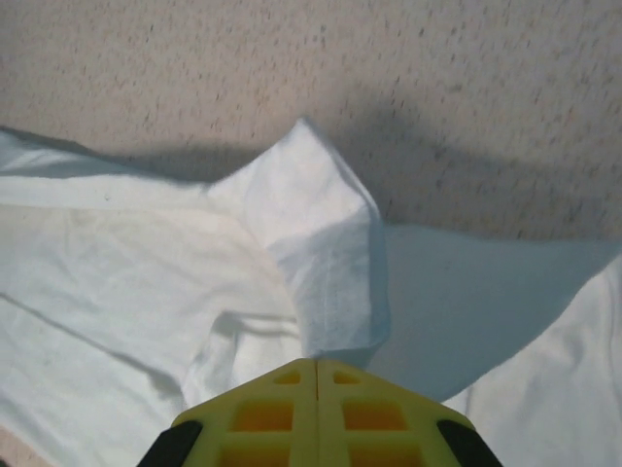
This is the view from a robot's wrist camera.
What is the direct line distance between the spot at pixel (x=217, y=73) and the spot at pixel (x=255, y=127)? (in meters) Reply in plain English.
The real-world distance between the spot at pixel (x=217, y=73) and the spot at pixel (x=255, y=127) is approximately 0.063m.
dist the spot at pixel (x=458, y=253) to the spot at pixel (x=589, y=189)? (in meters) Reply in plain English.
The segment joining the spot at pixel (x=458, y=253) and the spot at pixel (x=589, y=189) has a length of 0.077m.
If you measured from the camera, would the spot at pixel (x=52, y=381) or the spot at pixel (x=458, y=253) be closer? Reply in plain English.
From the camera's viewpoint, the closer of the spot at pixel (x=52, y=381) and the spot at pixel (x=458, y=253) is the spot at pixel (x=458, y=253).
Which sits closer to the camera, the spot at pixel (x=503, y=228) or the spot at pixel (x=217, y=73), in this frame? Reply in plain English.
Between the spot at pixel (x=503, y=228) and the spot at pixel (x=217, y=73), the one more in the foreground is the spot at pixel (x=503, y=228).
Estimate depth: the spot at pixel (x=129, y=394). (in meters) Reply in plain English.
The depth of the spot at pixel (x=129, y=394) is 0.314m.
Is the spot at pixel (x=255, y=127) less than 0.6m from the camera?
yes
